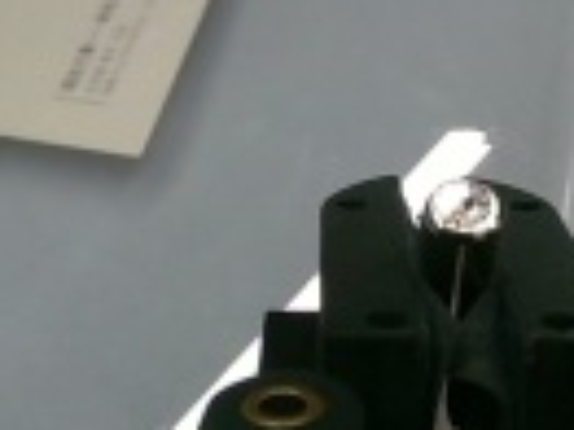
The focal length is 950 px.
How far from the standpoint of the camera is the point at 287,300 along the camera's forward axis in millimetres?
153

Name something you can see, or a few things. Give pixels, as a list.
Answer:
- silver corner screw (453, 212)

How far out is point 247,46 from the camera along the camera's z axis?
18.6cm

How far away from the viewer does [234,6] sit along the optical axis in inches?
7.58

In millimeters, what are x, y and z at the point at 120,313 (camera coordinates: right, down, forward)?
(-26, 16, 154)

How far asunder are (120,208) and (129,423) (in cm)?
4.0

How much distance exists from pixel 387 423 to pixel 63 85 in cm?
12.0

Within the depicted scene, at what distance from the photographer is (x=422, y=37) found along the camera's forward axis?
0.18 metres

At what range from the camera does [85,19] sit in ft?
0.63

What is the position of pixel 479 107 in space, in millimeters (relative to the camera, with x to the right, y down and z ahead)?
(35, -19, 173)

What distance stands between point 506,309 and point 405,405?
1.4 cm

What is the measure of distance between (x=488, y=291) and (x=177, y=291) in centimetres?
7.2

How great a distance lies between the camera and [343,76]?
0.590 ft

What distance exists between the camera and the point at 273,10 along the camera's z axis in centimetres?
19.1

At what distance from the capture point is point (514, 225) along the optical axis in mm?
100
